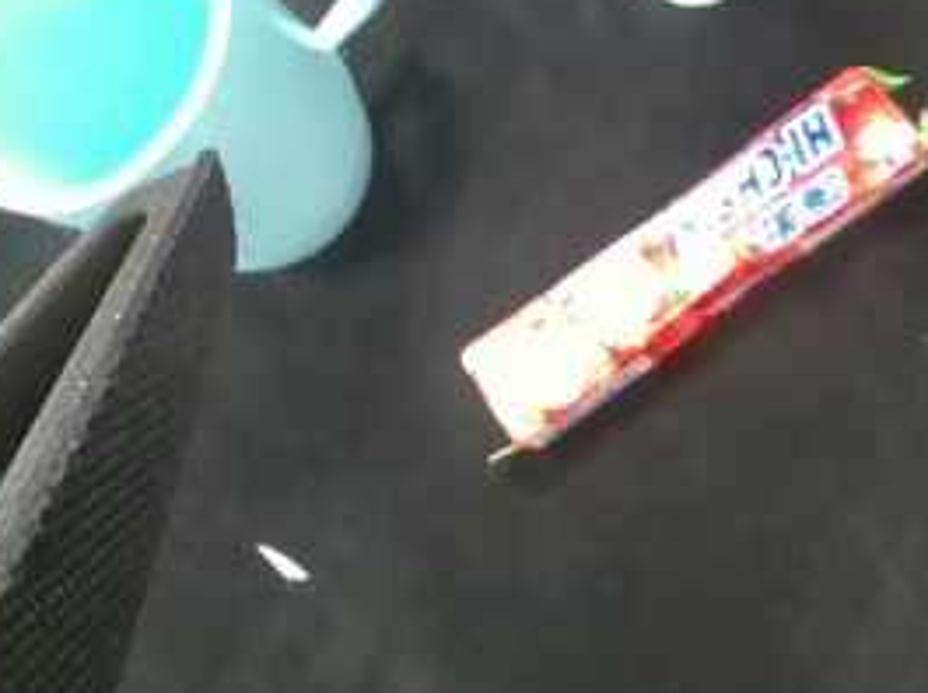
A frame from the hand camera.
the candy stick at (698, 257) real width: 3 cm
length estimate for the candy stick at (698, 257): 13 cm
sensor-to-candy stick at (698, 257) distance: 28 cm
